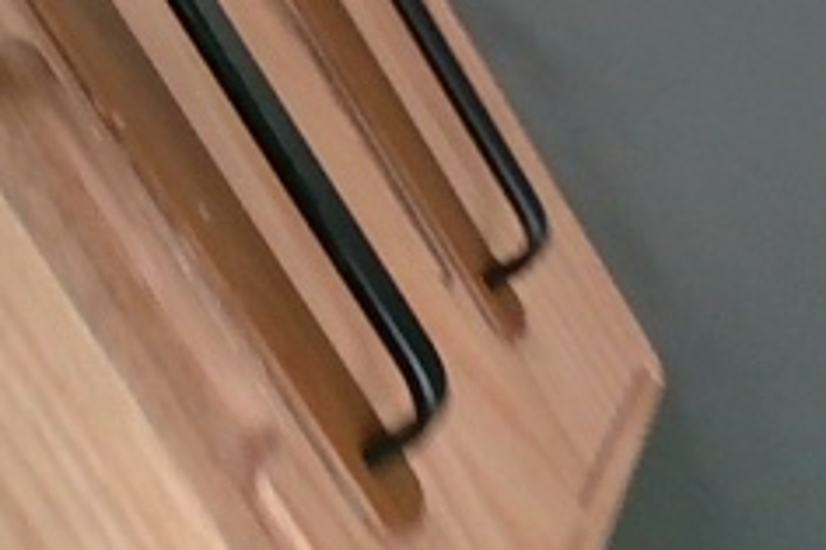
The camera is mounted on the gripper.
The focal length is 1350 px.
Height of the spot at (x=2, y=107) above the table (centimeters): 32.2
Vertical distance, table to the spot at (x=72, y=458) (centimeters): 34.0
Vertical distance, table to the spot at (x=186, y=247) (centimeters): 29.0
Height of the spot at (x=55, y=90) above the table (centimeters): 30.1
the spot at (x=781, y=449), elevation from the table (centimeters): 0.0
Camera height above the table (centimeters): 58.0
